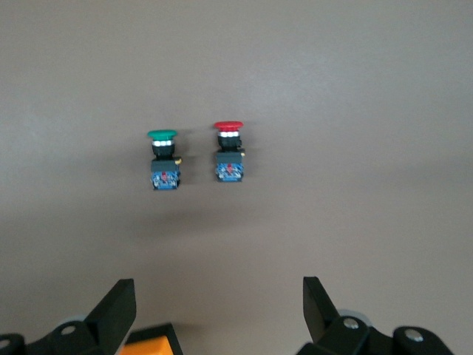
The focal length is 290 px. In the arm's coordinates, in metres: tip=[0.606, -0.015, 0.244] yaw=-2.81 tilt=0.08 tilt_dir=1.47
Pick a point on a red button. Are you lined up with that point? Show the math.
Red button: pixel (230, 151)
Going straight down, the gripper lands at: (234, 187)
Error right in the image ≈ -0.004 m
Error up in the image ≈ 0.054 m
Image right, in the arm's axes = (cos(yaw), sin(yaw)) = (cos(-2.81), sin(-2.81)) = (-0.946, -0.326)
Image up, in the arm's axes = (-sin(yaw), cos(yaw)) = (0.326, -0.946)
Move = error right * image right + error up * image up = -0.004 * (-0.946, -0.326) + 0.054 * (0.326, -0.946) = (0.021, -0.050) m
New position = tip + move = (0.606, -0.015) + (0.021, -0.050) = (0.627, -0.065) m
Length of the move = sqrt(0.021^2 + (-0.050)^2) = 0.054 m
Lined up (within 0.02 m)? 0.054 >= 0.02, so no
